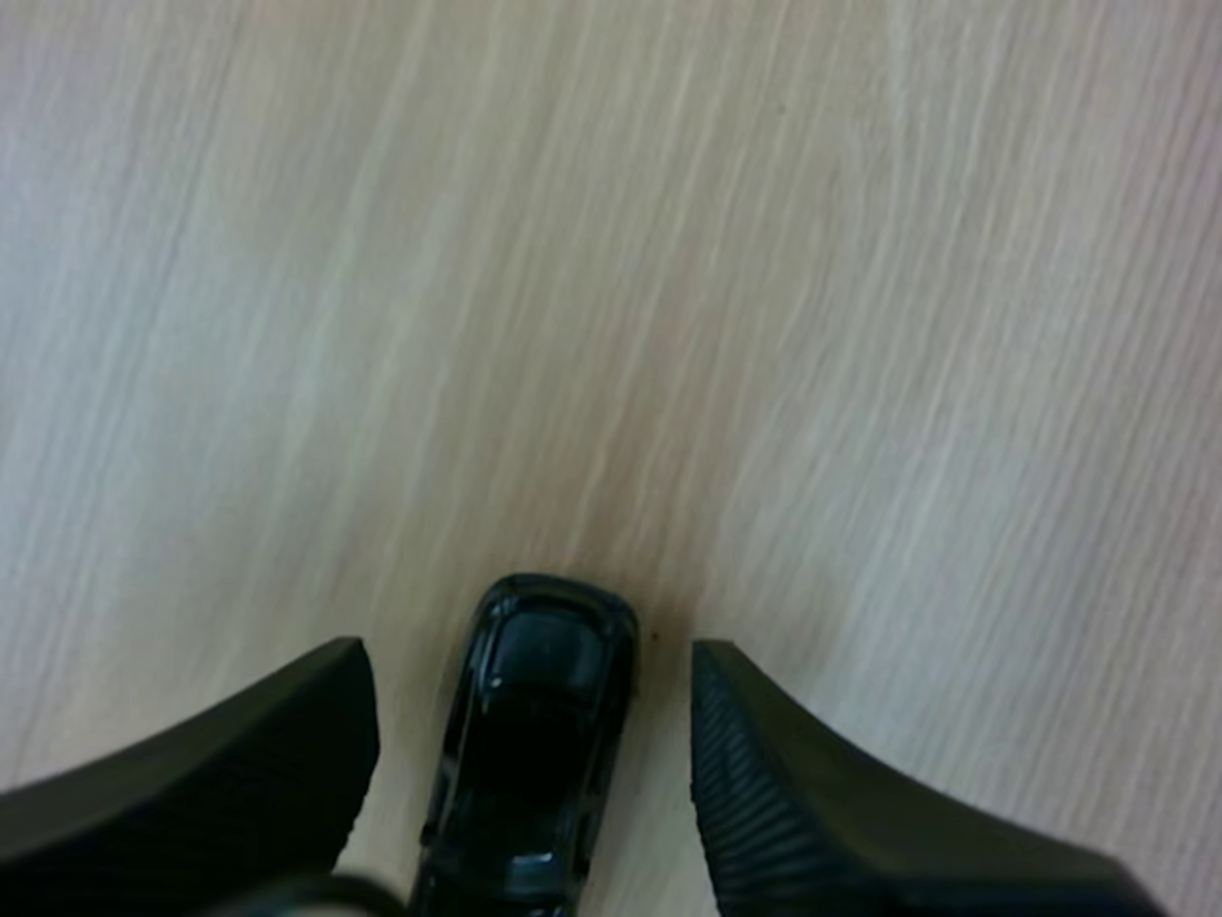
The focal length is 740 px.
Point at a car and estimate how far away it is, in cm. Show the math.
Location: (537, 746)
Edge pixels: (446, 736), (609, 776)
Apparent span = √((609 - 446)² + (776 - 736)²) = 168 px
Actual span ≈ 2.6 cm
Distance from the camera = focal length × actual span / apparent span = 740 × 2.6 / 168 = 11.5 cm
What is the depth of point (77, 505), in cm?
13.1
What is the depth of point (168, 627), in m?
0.132
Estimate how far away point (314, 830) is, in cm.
10.3
